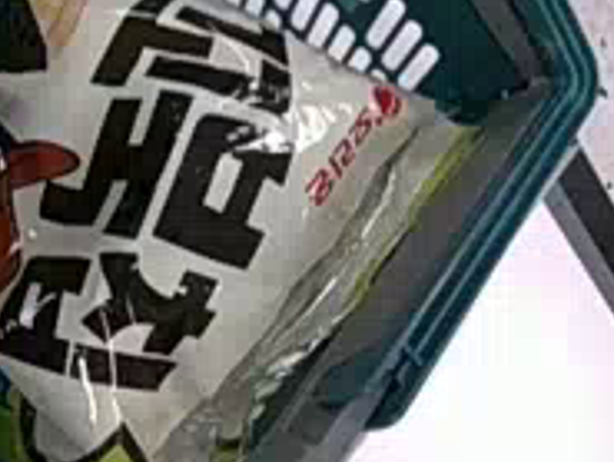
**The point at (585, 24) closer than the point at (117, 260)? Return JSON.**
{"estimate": false}

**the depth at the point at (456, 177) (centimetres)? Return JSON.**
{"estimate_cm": 19.9}

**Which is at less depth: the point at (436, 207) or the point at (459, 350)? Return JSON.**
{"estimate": "point at (436, 207)"}

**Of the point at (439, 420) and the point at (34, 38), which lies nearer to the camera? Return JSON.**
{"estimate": "point at (34, 38)"}

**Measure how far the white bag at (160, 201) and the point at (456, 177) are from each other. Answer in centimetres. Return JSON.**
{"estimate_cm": 8.1}

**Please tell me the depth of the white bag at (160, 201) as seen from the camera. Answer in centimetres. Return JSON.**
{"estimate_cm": 17.1}

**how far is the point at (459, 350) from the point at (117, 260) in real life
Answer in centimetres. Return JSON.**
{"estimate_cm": 25.7}

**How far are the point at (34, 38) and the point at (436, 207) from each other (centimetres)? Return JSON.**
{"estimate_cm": 11.0}

